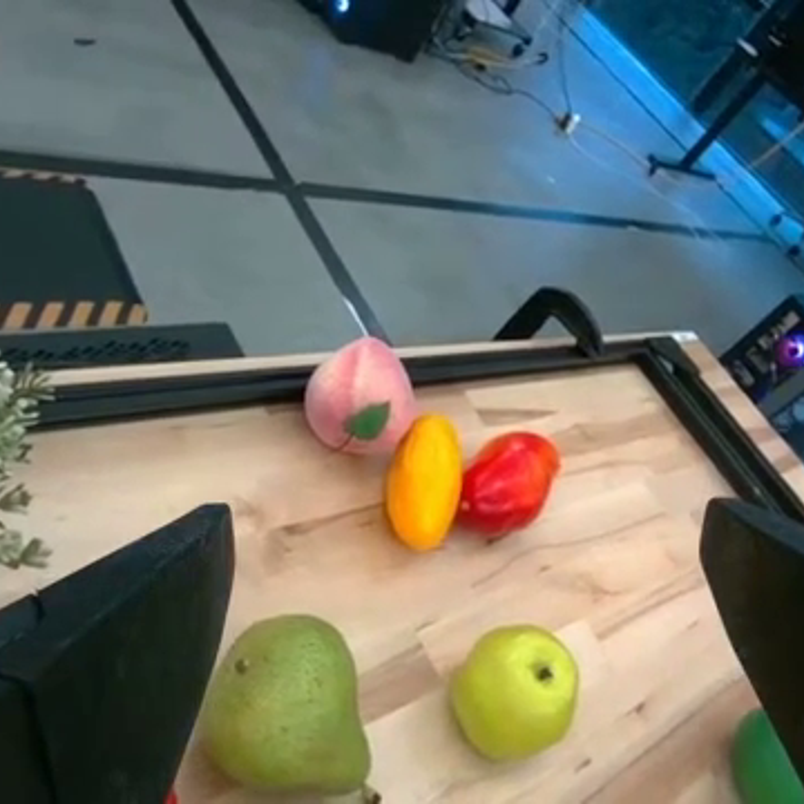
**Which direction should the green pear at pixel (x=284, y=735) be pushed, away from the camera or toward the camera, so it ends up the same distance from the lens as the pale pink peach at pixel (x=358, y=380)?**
Away from the camera

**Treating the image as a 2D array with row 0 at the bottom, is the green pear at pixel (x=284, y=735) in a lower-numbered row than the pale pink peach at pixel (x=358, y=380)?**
Yes

